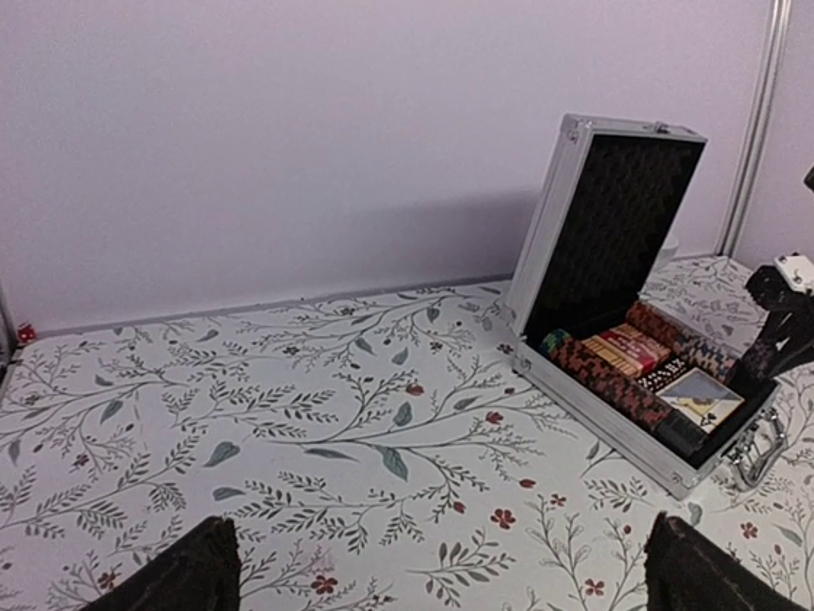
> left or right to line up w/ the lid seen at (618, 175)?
For the lid seen at (618, 175), it's right.
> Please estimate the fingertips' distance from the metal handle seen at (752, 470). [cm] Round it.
That's about 39 cm.
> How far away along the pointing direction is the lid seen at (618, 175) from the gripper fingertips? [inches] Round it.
Roughly 13 in.
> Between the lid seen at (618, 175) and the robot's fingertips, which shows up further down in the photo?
The robot's fingertips are further down in the photo.
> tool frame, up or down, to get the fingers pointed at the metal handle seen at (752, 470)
Move down.
